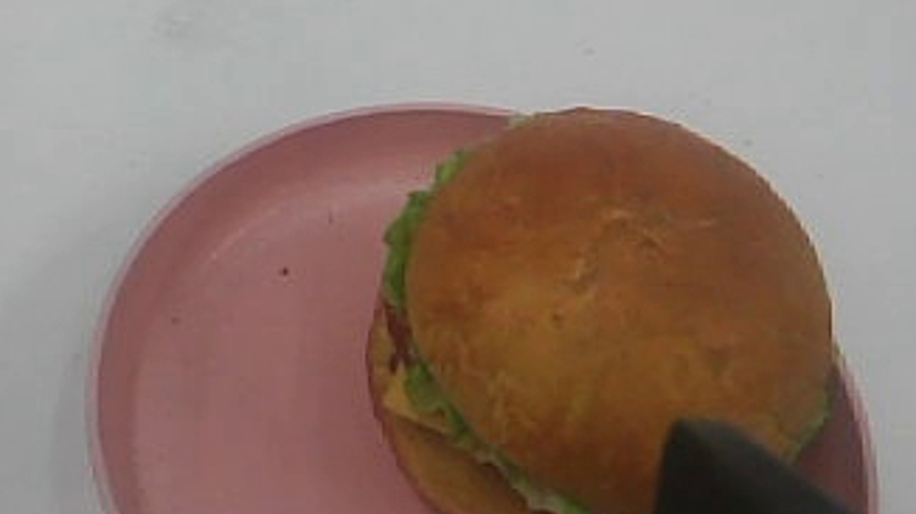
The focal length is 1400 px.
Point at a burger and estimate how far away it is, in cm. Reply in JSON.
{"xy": [611, 310], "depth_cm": 31.2}
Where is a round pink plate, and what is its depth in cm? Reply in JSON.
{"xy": [231, 478], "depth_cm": 37.9}
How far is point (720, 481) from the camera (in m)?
0.107
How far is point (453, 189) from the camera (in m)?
0.351
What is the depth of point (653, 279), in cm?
31.3
